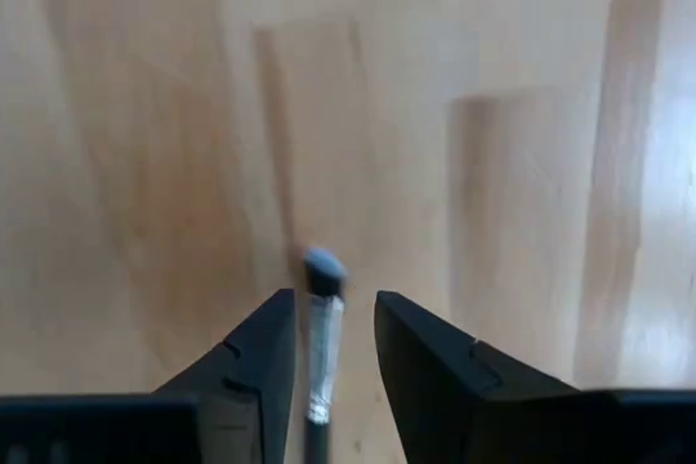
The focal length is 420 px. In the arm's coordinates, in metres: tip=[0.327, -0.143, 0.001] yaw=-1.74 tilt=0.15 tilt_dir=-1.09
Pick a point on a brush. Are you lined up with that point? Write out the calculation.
Brush: pixel (322, 309)
Going straight down, the gripper lands at: (334, 289)
Gap right in the picture ≈ -0.004 m
Gap up in the picture ≈ -0.007 m
Picture right, in the arm's axes = (cos(yaw), sin(yaw)) = (cos(-1.74), sin(-1.74)) = (-0.168, -0.986)
Picture up, in the arm's axes = (-sin(yaw), cos(yaw)) = (0.986, -0.168)
Move = gap right × picture right + gap up × picture up = -0.004 × (-0.168, -0.986) + (-0.007) × (0.986, -0.168) = (-0.006, 0.005) m
New position = tip + move = (0.327, -0.143) + (-0.006, 0.005) = (0.321, -0.138) m
Length of the move = √((-0.006)² + 0.005²) = 0.008 m
Lined up (within 0.02 m)? 0.008 < 0.02, so yes
